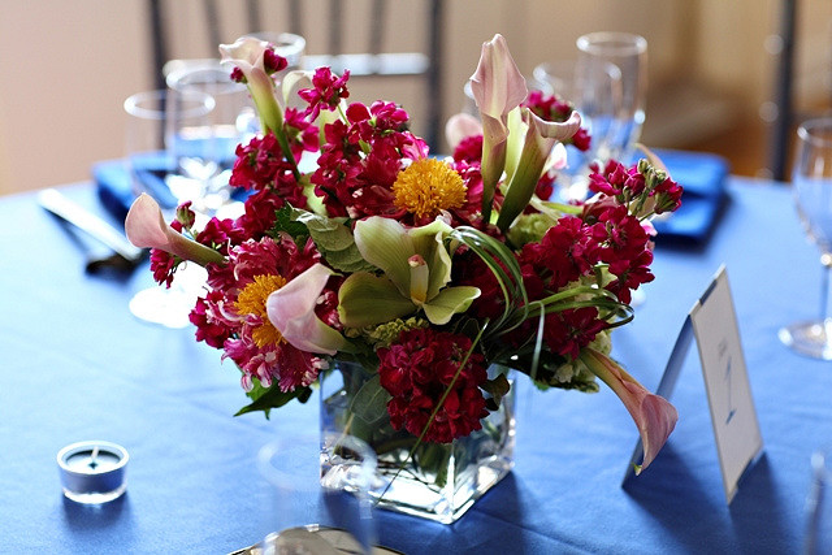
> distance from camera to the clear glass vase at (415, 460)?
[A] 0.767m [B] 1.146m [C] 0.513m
B
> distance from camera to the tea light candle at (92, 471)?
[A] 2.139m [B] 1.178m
B
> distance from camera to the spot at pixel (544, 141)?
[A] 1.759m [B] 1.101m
B
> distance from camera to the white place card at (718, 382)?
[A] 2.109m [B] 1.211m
B
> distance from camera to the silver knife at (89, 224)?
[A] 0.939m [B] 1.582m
B
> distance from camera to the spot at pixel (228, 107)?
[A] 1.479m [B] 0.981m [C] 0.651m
A
